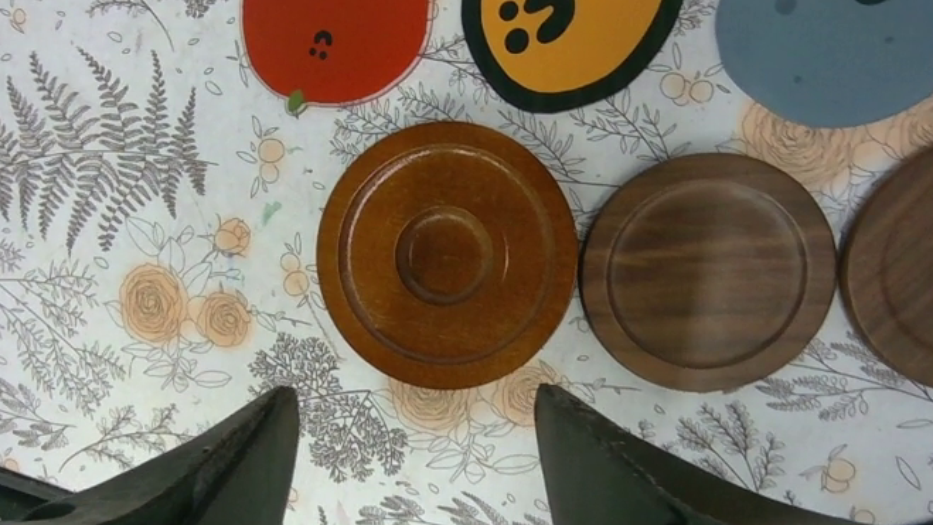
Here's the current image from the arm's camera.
> Tell me whether the orange coaster located at x=572, y=29 is left or right of the end effector.
[A] left
[B] right
B
> Tell me whether the red coaster located at x=336, y=34 is left or right of the end effector.
[A] right
[B] left
B
> Tell me whether the dark coaster located at x=708, y=270 is left or right of the end effector.
[A] right
[B] left
A
> Tell me whether the grey-blue coaster located at x=854, y=34 is left or right of the end effector.
[A] right
[B] left
A
> Tell me whether the mid-brown coaster located at x=446, y=252 is left or right of the end effector.
[A] left
[B] right
B
> Give the depth of the red coaster located at x=336, y=34 relative to the camera.
[A] 260 mm
[B] 174 mm
A
